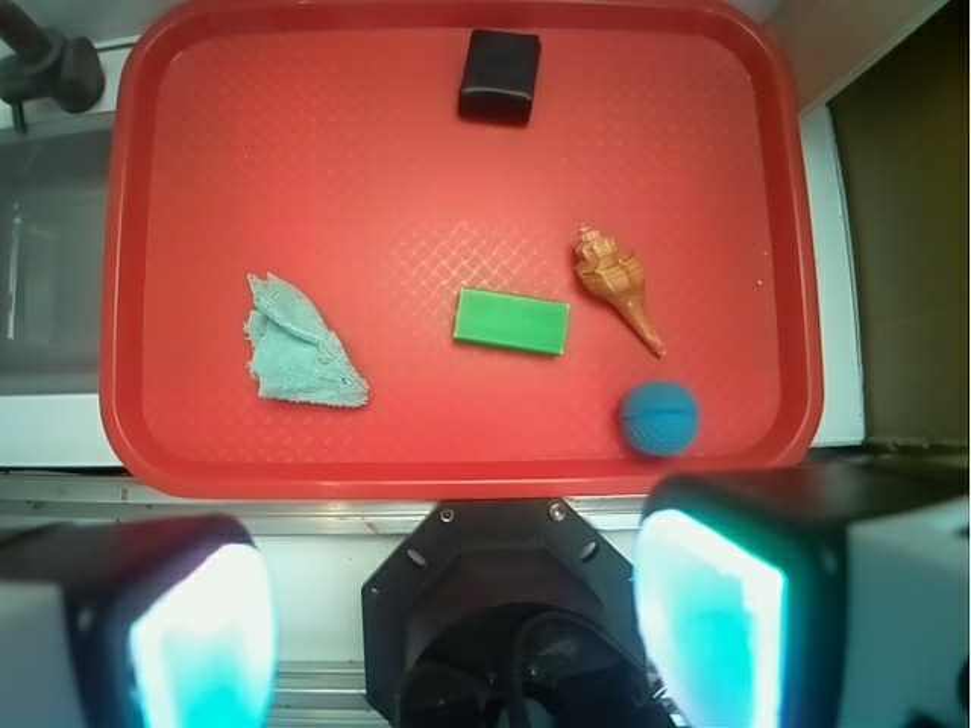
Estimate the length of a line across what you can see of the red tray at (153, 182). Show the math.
Physical size ≈ 41.0 cm
Edges: (106, 249), (810, 249)
Apparent size = 810 - 106 = 704 px
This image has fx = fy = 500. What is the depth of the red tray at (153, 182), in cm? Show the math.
Depth = focal length * physical size / apparent size = 500 * 41.0 / 704 = 29.1 cm
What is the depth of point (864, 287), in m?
0.30
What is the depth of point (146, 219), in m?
0.29
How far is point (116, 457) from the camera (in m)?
0.28
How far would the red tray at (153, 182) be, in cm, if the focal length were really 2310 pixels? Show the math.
Depth = focal length * physical size / apparent size = 2310 * 41.0 / 704 = 134.5 cm
